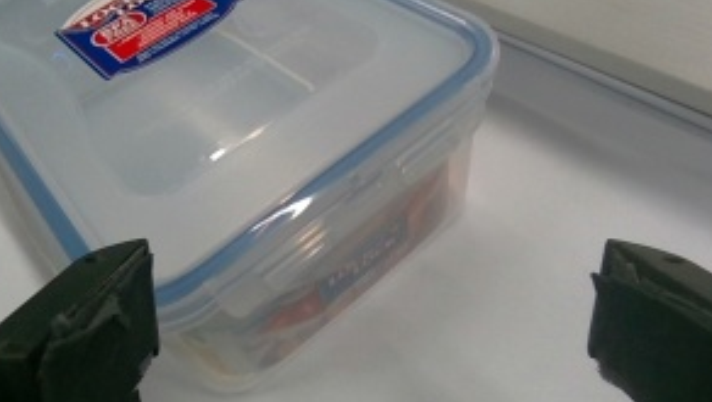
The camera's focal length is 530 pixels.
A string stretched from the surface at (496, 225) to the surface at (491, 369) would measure 0.054 m.
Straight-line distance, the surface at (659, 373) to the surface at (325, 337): 0.109 m.
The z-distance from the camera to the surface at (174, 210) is 0.131 m.
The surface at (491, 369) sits 0.159 m from the camera.
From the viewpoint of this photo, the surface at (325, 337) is 0.171 m away.
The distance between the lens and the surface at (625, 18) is 0.229 m.
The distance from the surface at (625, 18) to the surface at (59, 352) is 0.242 m.
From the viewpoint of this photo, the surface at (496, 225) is 0.191 m away.
